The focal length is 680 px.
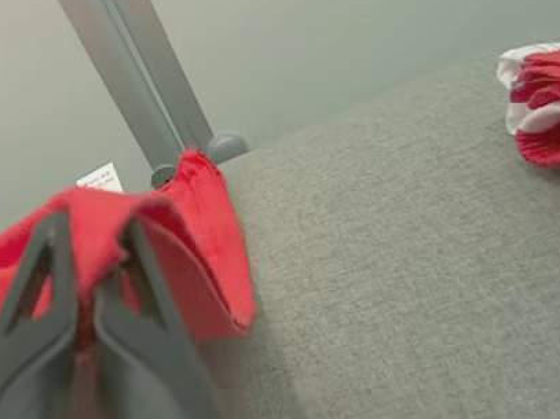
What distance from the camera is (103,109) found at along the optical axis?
0.662m

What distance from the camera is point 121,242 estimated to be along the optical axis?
96 millimetres

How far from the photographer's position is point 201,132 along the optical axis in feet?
2.300

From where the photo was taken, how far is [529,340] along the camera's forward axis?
0.238 m

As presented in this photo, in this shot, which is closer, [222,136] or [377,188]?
[377,188]

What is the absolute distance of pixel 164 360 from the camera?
7.7 cm

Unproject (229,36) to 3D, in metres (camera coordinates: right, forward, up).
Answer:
(-0.046, 0.655, 0.164)

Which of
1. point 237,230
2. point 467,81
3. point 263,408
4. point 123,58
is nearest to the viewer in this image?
point 263,408

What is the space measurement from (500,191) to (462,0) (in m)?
0.426

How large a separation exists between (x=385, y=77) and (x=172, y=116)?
0.672ft

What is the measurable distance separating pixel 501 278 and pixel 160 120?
0.478m

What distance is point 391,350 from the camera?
0.816 ft

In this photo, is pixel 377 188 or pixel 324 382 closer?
pixel 324 382

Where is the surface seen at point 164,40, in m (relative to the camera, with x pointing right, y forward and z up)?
(-0.106, 0.645, 0.162)

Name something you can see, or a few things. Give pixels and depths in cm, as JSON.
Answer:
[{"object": "desk", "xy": [531, 400], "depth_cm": 22.2}]

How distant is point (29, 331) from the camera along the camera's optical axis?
77 millimetres

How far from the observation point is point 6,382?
0.229 ft

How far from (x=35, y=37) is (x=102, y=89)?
84mm
